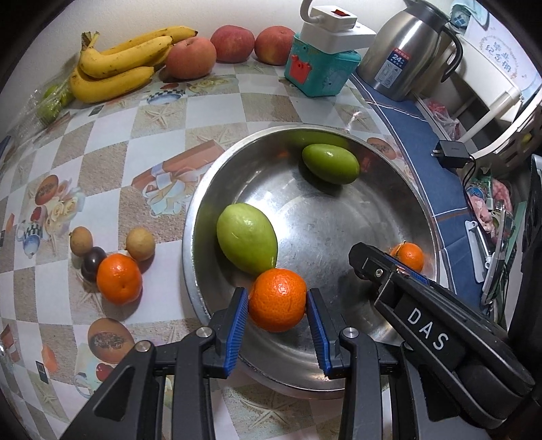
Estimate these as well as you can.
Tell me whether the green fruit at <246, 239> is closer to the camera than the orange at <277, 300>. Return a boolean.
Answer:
False
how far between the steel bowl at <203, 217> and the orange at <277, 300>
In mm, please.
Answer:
Roughly 74 mm.
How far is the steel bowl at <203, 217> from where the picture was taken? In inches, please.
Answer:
Roughly 5.3 in.
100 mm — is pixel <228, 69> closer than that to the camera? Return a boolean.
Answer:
False
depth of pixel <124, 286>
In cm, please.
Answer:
Roughly 11.0 cm.
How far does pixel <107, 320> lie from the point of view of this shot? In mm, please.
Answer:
Roughly 119 mm.
